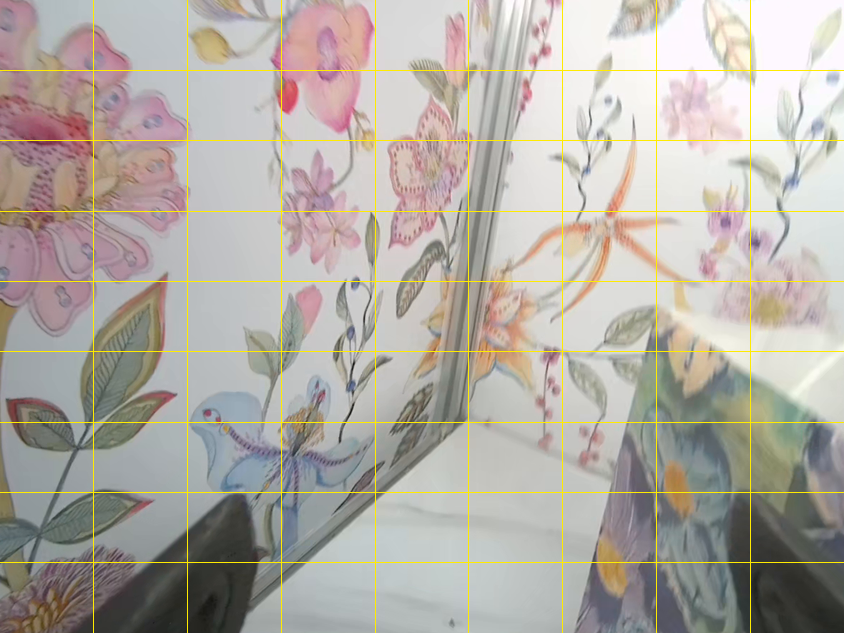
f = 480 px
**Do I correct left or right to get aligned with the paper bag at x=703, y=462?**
right

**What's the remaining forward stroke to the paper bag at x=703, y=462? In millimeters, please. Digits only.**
60

